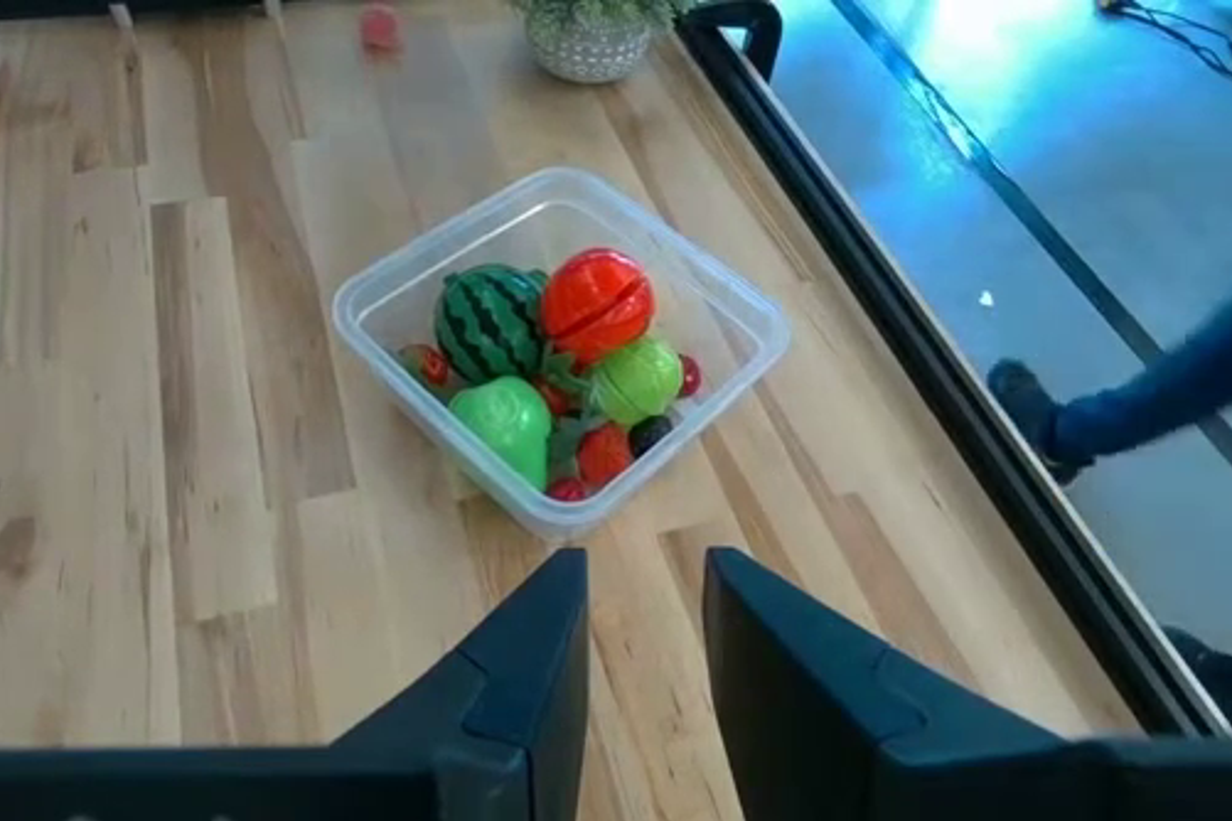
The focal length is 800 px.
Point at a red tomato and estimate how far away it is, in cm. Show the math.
Position in the image: (596, 310)
Opposite edges: (544, 330), (645, 275)
Apparent span = √((645 − 544)² + (330 − 275)²) = 115 px
True span ≈ 5.5 cm
Distance from the camera = focal length × true span / apparent span = 800 × 5.5 / 115 = 38.3 cm
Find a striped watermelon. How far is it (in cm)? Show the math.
Position in the image: (485, 315)
Opposite edges: (436, 323), (537, 323)
Apparent span = 537 − 436 = 101 px
True span ≈ 5.2 cm
Distance from the camera = focal length × true span / apparent span = 800 × 5.2 / 101 = 41.2 cm
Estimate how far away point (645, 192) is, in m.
0.548
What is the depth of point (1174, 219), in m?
2.183
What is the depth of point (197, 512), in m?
0.381
